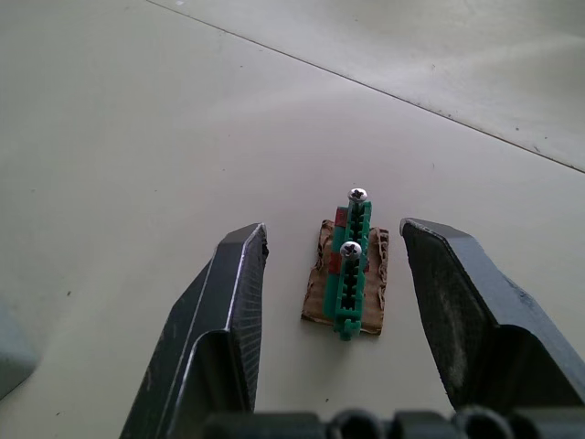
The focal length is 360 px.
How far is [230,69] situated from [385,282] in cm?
14.9

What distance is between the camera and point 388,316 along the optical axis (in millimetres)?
122

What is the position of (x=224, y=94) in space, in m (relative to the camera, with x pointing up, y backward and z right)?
(0.067, -0.192, -0.036)

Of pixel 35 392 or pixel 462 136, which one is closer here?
pixel 35 392

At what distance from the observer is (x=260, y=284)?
10.2 centimetres

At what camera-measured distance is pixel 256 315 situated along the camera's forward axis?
0.284 ft

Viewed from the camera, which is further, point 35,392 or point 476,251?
point 35,392

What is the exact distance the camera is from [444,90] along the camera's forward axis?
190 millimetres

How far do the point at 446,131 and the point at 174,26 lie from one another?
17.9 centimetres

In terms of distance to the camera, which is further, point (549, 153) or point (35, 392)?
point (549, 153)

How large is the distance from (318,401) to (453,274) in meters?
0.063

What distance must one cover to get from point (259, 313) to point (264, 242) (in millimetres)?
28

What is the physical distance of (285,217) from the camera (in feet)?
0.481

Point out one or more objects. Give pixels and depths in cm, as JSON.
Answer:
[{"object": "green screw holder", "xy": [351, 265], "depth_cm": 12.3}]

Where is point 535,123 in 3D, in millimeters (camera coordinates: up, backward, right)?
(47, -173, 120)

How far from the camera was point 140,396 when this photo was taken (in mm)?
55

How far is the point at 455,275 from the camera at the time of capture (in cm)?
7.0

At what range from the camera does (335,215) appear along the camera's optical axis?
0.481ft
